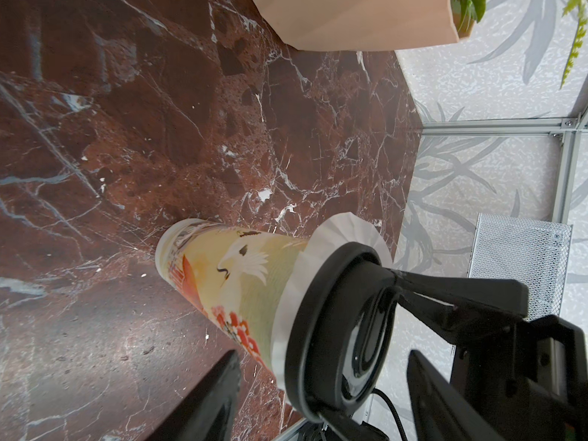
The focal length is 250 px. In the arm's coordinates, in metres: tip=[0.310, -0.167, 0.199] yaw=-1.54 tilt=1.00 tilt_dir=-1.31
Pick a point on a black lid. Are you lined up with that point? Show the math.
Black lid: pixel (315, 325)
Spot straight below the gripper: (123, 251)
Offset right in the picture ≈ 0.015 m
Offset up in the picture ≈ 0.001 m
Picture right, in the arm's axes = (cos(yaw), sin(yaw)) = (cos(-1.54), sin(-1.54)) = (0.031, -1.000)
Picture up, in the arm's axes = (-sin(yaw), cos(yaw)) = (1.000, 0.031)
Move = offset right * picture right + offset up * picture up = 0.015 * (0.031, -1.000) + 0.001 * (1.000, 0.031) = (0.001, -0.015) m
Goal = tip + move = (0.310, -0.167) + (0.001, -0.015) = (0.311, -0.182) m
Length of the move = sqrt(0.001^2 + (-0.015)^2) = 0.015 m
Lined up (within 0.02 m)? 0.015 < 0.02, so yes
